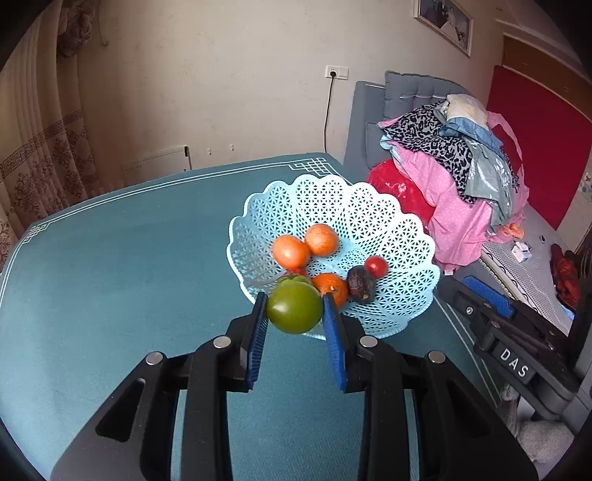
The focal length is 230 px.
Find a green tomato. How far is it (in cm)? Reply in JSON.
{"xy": [295, 304], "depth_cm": 10.8}
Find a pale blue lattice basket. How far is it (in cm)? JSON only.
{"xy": [369, 221], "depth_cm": 29.1}
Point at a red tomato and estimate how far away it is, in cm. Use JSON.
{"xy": [374, 264], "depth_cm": 23.7}
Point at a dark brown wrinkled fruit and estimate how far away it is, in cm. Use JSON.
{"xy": [360, 281], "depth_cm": 21.1}
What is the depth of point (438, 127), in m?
1.071
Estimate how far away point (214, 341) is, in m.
0.075
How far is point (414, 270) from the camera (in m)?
0.225
